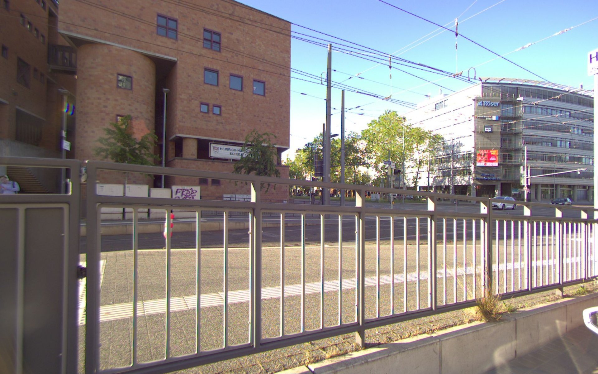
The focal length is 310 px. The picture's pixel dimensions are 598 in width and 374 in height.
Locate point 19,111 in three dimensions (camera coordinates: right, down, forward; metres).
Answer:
(-26.56, -7.02, 28.86)

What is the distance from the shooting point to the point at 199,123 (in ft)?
95.4

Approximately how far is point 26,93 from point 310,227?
32.1 m

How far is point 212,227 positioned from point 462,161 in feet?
230

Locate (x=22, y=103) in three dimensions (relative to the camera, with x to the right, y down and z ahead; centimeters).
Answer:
(-2537, -746, 2790)

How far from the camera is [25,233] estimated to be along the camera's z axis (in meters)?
8.57

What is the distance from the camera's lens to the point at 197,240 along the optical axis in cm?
845

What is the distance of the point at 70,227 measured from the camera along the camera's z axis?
29.9 ft

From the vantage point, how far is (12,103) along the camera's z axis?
26436 mm

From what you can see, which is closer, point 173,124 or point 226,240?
point 226,240

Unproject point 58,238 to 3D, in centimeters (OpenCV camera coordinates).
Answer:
(-677, 132, 855)

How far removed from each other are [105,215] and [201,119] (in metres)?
19.0

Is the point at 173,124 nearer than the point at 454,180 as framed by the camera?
Yes

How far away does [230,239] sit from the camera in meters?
8.63

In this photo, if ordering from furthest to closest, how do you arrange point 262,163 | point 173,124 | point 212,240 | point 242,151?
point 242,151 → point 173,124 → point 262,163 → point 212,240

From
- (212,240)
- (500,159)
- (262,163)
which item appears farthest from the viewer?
(500,159)

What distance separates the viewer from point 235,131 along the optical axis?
3112 centimetres

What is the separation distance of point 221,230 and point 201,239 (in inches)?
77.4

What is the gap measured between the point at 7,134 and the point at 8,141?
4058 mm

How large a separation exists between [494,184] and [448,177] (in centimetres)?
958

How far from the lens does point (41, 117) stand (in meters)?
31.2

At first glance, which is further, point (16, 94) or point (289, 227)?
point (16, 94)

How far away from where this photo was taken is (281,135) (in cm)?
3411
